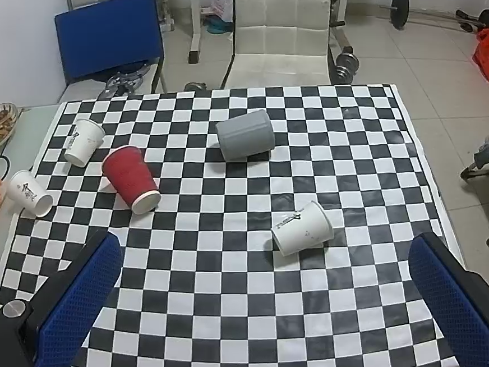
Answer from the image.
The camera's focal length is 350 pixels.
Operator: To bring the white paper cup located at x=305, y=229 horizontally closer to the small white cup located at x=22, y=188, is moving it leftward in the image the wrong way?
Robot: no
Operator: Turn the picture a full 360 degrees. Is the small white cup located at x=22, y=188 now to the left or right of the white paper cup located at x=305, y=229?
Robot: left
